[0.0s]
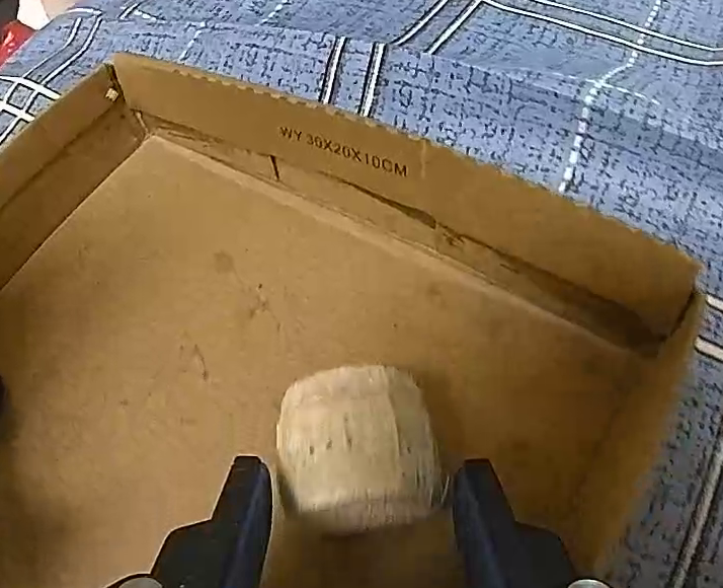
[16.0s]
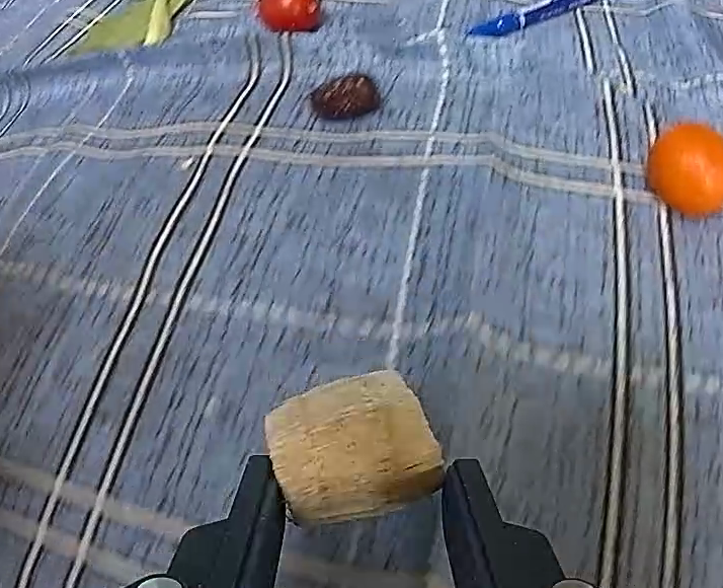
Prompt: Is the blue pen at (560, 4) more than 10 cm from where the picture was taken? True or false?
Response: True.

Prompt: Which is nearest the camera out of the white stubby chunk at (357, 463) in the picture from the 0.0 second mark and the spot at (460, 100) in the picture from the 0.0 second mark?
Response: white stubby chunk at (357, 463) in the picture from the 0.0 second mark

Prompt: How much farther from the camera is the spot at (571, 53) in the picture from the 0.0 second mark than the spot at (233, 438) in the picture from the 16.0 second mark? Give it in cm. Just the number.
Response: 6.4

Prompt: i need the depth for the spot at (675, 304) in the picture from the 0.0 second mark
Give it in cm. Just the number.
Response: 12.7

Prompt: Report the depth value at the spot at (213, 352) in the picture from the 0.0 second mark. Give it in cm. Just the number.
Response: 16.8

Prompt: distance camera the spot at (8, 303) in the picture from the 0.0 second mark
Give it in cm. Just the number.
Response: 19.1

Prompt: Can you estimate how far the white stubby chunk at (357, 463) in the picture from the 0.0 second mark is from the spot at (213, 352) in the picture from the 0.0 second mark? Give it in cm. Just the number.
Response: 6.8

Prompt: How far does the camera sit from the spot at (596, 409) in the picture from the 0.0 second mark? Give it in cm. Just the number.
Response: 14.5

